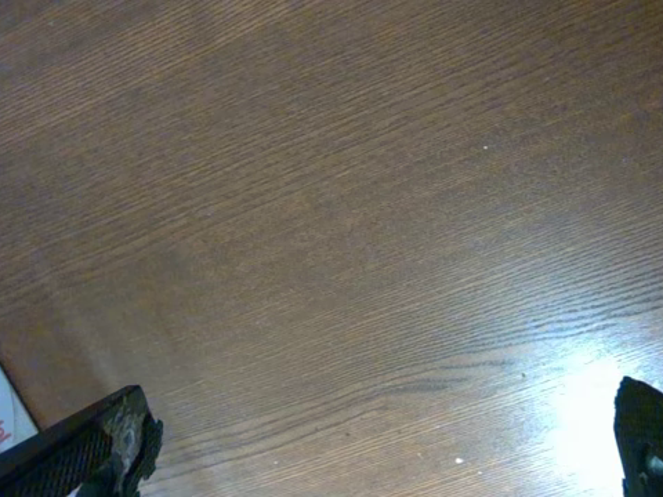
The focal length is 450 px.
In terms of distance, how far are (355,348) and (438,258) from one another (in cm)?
8.7

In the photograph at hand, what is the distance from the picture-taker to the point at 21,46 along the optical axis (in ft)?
1.012

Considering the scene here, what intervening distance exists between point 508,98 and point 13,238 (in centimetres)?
35.5

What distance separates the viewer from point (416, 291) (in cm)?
30.7

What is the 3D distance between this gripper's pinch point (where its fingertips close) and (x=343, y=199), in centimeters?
21.8

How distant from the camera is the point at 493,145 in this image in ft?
0.935

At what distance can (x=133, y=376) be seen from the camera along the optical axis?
342mm

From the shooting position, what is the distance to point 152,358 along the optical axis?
0.337 meters

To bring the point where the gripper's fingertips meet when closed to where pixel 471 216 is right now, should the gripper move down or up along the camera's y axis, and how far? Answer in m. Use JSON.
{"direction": "up", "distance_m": 0.056}

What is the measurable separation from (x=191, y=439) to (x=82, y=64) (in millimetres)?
276

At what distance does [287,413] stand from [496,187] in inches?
8.65

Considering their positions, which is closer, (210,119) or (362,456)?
(210,119)

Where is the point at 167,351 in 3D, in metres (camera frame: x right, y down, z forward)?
(-0.118, 0.075, 0.335)

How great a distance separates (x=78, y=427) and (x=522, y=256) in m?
0.279

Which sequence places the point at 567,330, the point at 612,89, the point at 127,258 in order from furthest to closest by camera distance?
1. the point at 127,258
2. the point at 567,330
3. the point at 612,89

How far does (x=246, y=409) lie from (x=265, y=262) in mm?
112

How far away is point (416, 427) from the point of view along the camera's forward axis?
0.325 meters

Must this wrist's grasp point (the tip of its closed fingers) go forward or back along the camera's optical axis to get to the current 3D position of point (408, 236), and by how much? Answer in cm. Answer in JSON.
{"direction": "forward", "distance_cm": 20.7}

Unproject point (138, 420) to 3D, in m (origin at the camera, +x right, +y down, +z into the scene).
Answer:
(-0.036, 0.033, 0.087)

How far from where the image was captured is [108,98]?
308 mm

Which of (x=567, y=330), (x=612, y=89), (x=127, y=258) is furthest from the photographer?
(x=127, y=258)

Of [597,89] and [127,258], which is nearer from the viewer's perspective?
[597,89]

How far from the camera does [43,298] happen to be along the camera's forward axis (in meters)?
0.338

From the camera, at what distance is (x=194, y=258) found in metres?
0.321

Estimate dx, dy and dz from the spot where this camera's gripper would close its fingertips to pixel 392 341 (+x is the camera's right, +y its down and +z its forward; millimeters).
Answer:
(37, 31, 221)

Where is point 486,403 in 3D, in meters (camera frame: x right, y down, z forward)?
(0.113, 0.112, 0.316)

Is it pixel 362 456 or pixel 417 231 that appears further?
pixel 362 456
